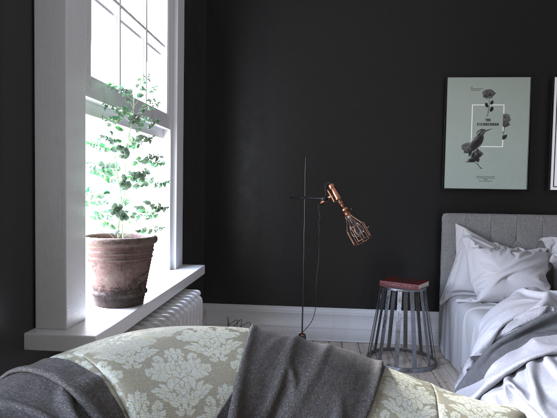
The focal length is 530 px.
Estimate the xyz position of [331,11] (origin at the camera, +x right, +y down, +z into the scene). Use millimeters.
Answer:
(519, -1914, 5205)

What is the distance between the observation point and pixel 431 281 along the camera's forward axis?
5.22m

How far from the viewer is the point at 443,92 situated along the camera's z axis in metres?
5.15

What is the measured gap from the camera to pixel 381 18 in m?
5.17

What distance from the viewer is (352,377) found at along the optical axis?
132 centimetres

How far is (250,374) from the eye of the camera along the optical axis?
1240 millimetres

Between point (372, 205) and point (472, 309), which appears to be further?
point (372, 205)

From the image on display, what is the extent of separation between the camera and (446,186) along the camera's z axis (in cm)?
513

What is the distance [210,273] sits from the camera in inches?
212

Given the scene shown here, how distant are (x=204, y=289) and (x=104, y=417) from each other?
441 cm

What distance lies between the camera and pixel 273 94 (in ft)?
17.3

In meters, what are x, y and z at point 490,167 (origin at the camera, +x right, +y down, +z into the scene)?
(2.01, -0.39, 5.10)

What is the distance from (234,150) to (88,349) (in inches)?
166

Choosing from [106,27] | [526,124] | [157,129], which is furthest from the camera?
[526,124]

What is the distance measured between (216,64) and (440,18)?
7.23 feet

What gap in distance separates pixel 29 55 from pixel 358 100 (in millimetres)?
3610

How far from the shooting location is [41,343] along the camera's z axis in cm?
209

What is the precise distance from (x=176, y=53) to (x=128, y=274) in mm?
1868

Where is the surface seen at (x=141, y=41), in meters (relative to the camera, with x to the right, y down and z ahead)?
(-0.81, -1.00, 3.16)

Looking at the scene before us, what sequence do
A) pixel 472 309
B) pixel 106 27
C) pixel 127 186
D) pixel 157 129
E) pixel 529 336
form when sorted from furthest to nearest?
pixel 472 309 > pixel 157 129 > pixel 529 336 > pixel 106 27 > pixel 127 186

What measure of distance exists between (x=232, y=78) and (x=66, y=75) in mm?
3294

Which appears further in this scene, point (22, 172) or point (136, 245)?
point (136, 245)

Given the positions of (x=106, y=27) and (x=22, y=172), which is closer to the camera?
(x=22, y=172)
